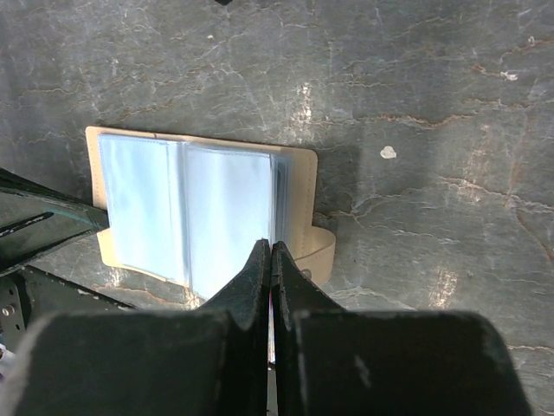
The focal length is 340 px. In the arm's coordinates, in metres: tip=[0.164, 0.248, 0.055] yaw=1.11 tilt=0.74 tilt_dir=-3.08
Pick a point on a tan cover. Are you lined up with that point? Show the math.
Tan cover: at (312, 243)
Spot straight below the gripper: (304, 221)
Offset right in the picture ≈ 0.005 m
Offset up in the picture ≈ -0.012 m
Picture right, in the arm's axes = (cos(yaw), sin(yaw)) = (cos(1.11), sin(1.11)) = (0.445, 0.896)
Picture up, in the arm's axes = (-sin(yaw), cos(yaw)) = (-0.896, 0.445)
Move = offset right × picture right + offset up × picture up = 0.005 × (0.445, 0.896) + (-0.012) × (-0.896, 0.445) = (0.013, -0.001) m
Goal = tip + move = (0.164, 0.248) + (0.013, -0.001) = (0.177, 0.247) m
Length of the move = √(0.013² + (-0.001)²) = 0.013 m
Lined up (within 0.02 m)? 0.013 < 0.02, so yes
